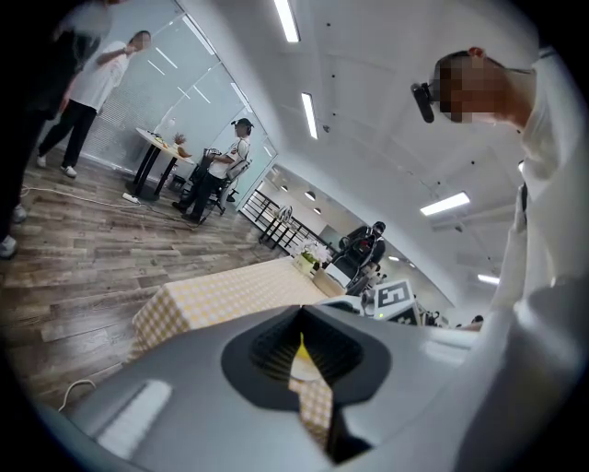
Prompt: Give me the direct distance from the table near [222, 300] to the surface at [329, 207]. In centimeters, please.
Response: About 490.1 cm

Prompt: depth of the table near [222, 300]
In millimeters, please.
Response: About 239 mm

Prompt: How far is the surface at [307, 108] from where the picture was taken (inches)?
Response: About 82.6 in

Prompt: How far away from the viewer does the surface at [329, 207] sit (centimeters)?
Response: About 484.0 cm

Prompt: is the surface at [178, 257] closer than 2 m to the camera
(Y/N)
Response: Y

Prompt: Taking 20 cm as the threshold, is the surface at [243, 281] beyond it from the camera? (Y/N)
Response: Y

